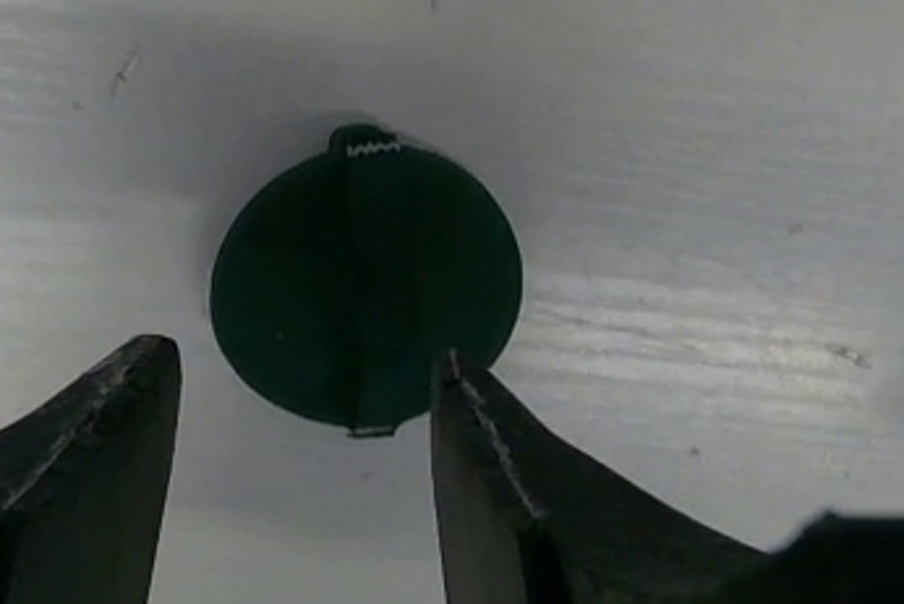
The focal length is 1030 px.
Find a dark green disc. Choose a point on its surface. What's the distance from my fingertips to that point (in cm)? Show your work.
Where the fingertips would meet: at (297, 367), depth ≈ 14.9 cm
Dark green disc: at (367, 283), depth ≈ 17.2 cm
Forward = object depth - fingertip depth = 17.2 - 14.9 = 2.3 cm
Right of the fingertips ≈ 1.1 cm
Down from the fingertips ≈ -1.1 cm
Straight-line distance = √(forward² + right² + down²) = √(2.3² + 1.1² + (-1.1)²) = 2.8 cm
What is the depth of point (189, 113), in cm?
16.5
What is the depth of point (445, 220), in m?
0.17
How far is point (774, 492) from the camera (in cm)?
20.5
